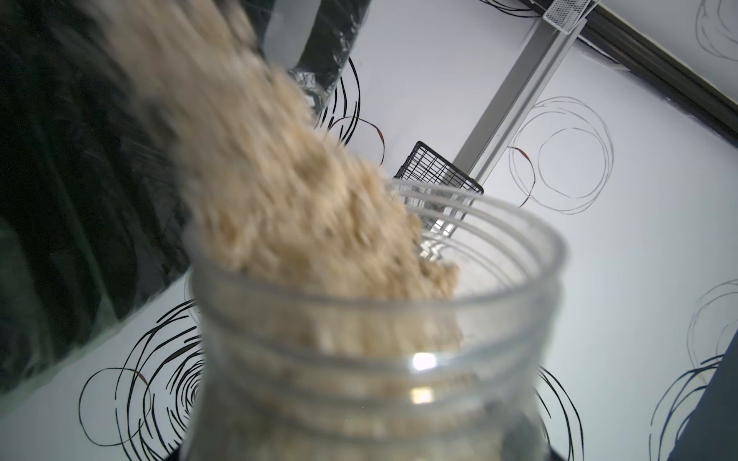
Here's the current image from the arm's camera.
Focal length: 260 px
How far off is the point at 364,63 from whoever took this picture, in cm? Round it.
49

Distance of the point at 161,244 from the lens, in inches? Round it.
4

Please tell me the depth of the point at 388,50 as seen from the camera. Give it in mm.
492

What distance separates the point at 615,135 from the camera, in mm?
483

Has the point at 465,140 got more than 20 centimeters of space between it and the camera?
yes

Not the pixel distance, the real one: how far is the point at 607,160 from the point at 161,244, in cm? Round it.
67

